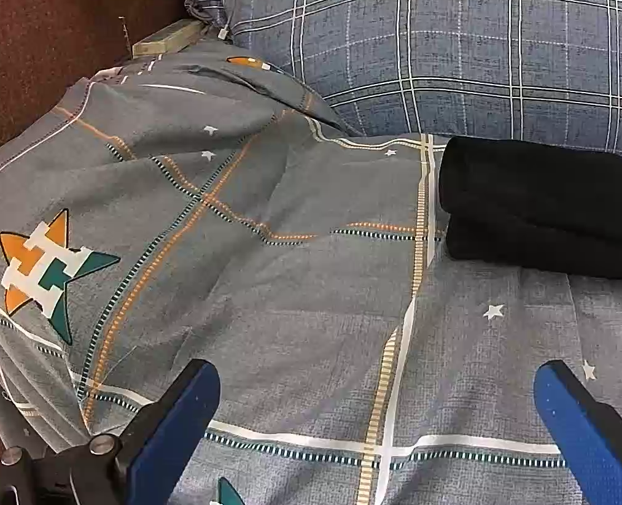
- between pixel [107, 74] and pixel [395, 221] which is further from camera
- Pixel [107, 74] is deeper.
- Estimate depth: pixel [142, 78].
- 42.4 centimeters, roughly.
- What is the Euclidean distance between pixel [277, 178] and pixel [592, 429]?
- About 40.2 centimeters, straight-line.
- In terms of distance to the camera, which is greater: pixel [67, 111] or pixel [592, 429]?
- Pixel [67, 111].
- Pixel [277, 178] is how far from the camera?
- Around 42.9 centimeters.
